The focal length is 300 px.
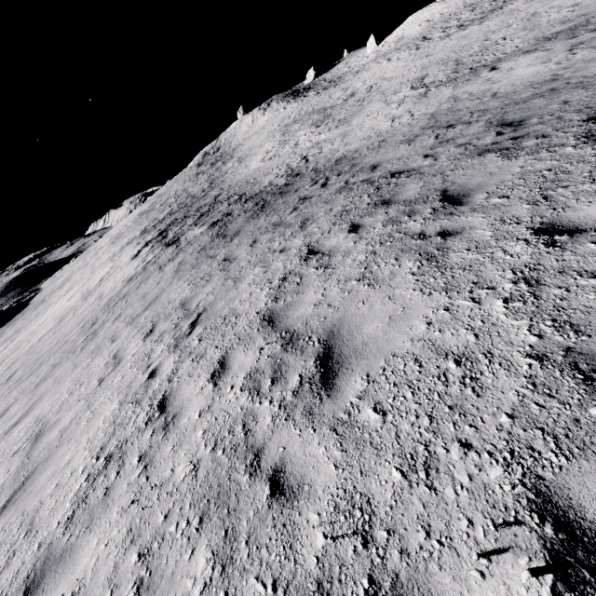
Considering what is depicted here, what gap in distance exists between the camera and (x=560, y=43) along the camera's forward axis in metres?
12.7

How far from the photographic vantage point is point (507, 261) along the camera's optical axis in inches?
137

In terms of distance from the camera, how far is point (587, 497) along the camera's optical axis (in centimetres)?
168

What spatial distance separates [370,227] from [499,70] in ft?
48.5

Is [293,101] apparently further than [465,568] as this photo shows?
Yes

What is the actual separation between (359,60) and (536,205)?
7081 cm

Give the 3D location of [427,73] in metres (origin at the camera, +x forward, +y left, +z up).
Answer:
(22.80, -9.94, 17.20)

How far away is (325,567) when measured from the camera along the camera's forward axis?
2.04 metres

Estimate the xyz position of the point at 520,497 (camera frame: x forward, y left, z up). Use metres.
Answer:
(1.81, -1.35, -1.22)

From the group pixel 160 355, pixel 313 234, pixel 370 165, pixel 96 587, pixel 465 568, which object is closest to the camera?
pixel 465 568

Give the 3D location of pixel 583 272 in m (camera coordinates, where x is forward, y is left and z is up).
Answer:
(2.86, -2.74, 0.25)

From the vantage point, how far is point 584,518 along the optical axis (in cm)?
162

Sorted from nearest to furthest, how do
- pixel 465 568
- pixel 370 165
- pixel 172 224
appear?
pixel 465 568 → pixel 370 165 → pixel 172 224

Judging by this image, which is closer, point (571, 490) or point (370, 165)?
point (571, 490)

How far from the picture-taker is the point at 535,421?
208cm

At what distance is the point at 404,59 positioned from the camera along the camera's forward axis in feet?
109

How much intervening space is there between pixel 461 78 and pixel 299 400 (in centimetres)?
2161

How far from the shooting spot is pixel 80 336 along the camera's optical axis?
11500 mm

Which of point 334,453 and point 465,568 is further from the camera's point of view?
point 334,453

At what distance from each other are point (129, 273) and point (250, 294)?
44.5ft

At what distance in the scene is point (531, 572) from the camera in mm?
1524

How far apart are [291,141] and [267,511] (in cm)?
3678

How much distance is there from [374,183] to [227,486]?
834 cm
